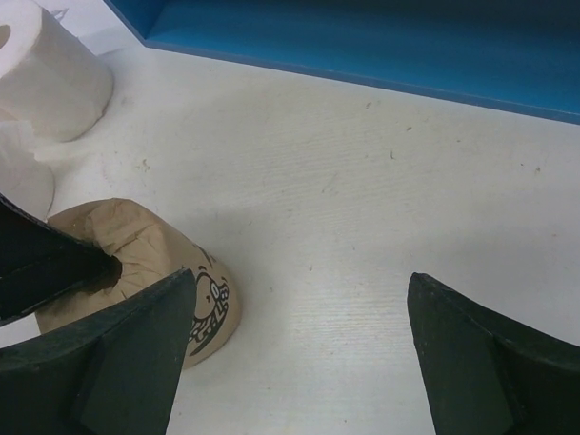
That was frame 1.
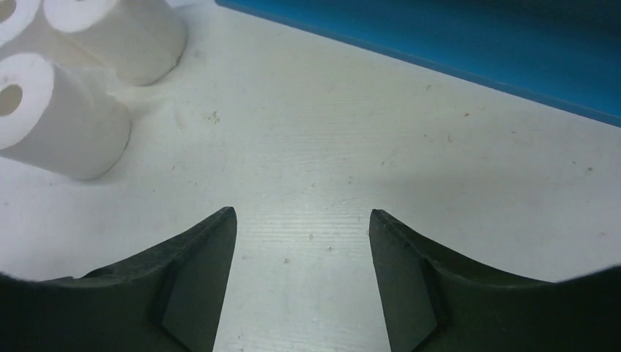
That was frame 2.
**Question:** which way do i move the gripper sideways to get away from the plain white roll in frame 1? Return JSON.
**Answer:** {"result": "right"}

